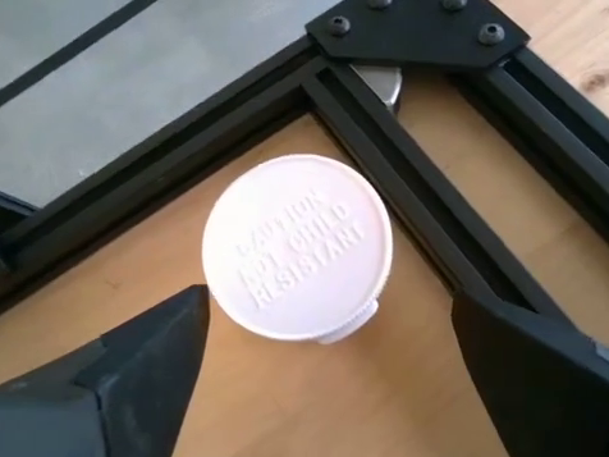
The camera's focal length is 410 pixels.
Compared with the black frame rail @ [454, 37], the white cap @ [297, 238] sits to the left in the photo.
the depth move for the white cap @ [297, 238] to reach the black frame rail @ [454, 37], relative to the camera, is farther
The vertical direction in the picture that takes the white cap @ [297, 238] to the black frame rail @ [454, 37] is up.
